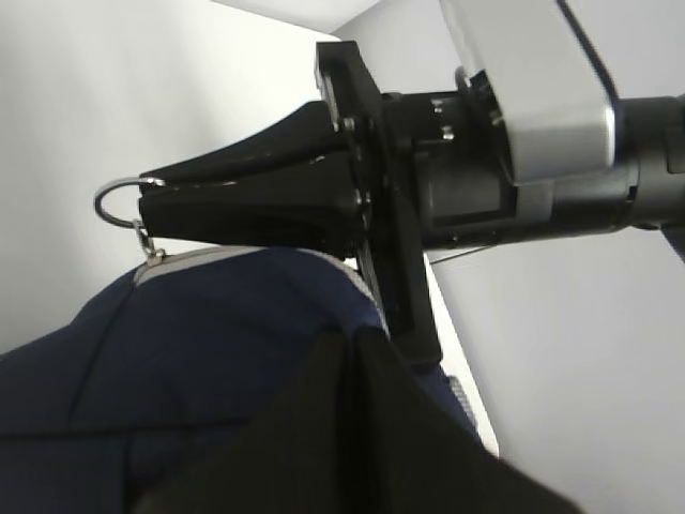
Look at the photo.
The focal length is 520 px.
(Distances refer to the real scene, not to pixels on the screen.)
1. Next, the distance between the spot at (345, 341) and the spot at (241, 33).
roughly 51.2 centimetres
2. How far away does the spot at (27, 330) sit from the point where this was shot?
roughly 28.1 centimetres
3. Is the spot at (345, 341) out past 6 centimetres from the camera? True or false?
true
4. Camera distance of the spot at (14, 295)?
roughly 28.2 centimetres
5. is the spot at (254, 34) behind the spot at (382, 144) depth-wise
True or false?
true
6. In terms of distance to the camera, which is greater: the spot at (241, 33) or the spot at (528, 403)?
the spot at (528, 403)
